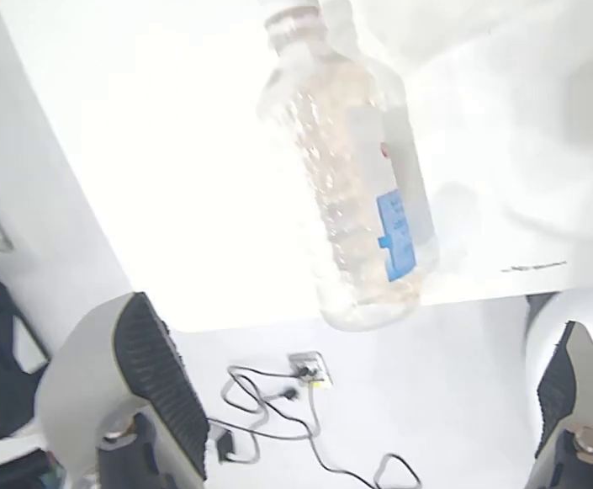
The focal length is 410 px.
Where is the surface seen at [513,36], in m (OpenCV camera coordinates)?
(0.109, -0.106, 0.202)

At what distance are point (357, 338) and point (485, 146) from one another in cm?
85.2

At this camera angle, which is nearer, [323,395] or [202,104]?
[202,104]

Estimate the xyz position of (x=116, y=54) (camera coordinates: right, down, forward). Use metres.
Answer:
(-0.129, -0.136, 0.329)

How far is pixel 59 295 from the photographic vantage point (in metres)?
1.541

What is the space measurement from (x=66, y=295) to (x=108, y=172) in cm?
134.2

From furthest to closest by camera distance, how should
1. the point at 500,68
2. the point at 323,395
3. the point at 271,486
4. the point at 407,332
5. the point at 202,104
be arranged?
the point at 271,486, the point at 323,395, the point at 407,332, the point at 202,104, the point at 500,68

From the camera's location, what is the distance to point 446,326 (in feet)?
2.932

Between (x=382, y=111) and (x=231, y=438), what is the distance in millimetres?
1398

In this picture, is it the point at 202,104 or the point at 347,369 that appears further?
the point at 347,369

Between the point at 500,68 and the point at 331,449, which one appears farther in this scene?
the point at 331,449

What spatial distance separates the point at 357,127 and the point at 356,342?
34.57 inches

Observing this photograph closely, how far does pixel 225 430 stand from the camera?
137.7cm

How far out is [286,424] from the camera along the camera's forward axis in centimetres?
124.2

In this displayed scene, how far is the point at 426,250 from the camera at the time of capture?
0.248 meters

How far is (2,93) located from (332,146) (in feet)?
4.816

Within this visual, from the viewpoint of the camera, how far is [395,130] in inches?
9.60

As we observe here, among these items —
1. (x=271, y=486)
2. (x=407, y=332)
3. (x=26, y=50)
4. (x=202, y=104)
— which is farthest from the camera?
(x=271, y=486)

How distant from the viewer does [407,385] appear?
98.9cm

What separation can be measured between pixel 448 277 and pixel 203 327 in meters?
0.237

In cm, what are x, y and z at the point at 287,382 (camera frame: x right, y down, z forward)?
(-3.1, 41.0, 117.8)

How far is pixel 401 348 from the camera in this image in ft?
3.171

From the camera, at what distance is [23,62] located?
38.3cm
